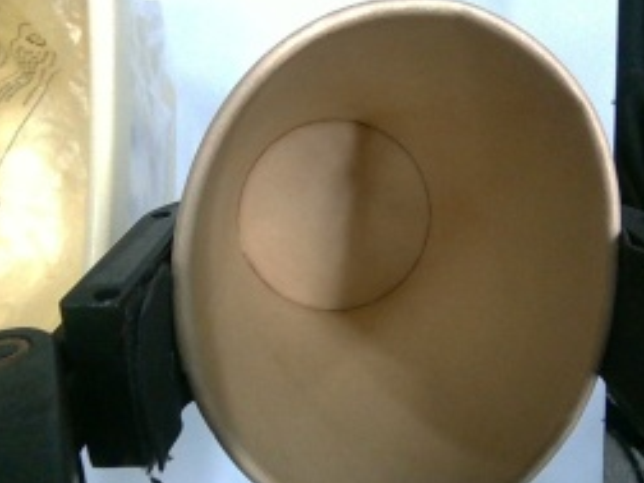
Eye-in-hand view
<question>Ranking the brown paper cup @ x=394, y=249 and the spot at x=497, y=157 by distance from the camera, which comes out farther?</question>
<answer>the brown paper cup @ x=394, y=249</answer>
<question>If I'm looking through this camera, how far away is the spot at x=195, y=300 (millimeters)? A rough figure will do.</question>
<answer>77 millimetres</answer>
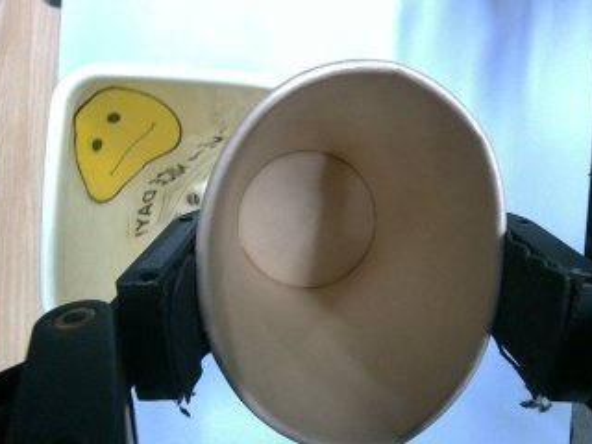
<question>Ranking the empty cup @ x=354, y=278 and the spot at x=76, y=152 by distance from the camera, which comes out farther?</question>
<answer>the spot at x=76, y=152</answer>
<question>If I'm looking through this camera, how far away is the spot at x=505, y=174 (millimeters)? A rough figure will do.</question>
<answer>373 millimetres</answer>
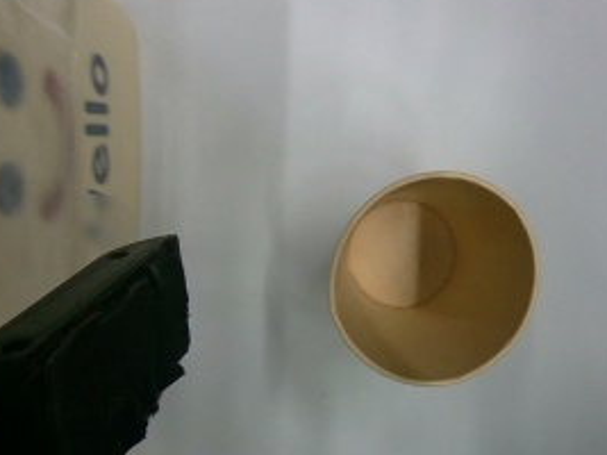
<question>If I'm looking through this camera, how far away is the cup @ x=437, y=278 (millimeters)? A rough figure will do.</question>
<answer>238 millimetres</answer>
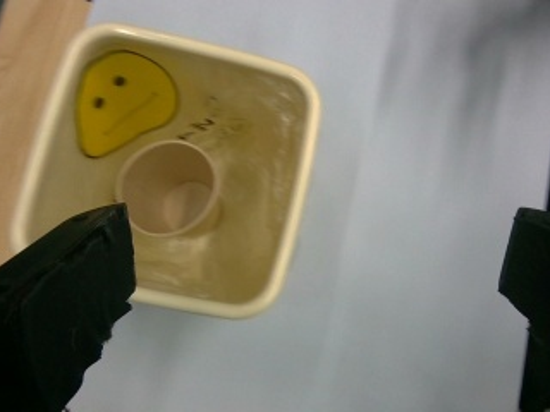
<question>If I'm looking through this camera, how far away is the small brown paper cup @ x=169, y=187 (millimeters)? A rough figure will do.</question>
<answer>345 millimetres</answer>
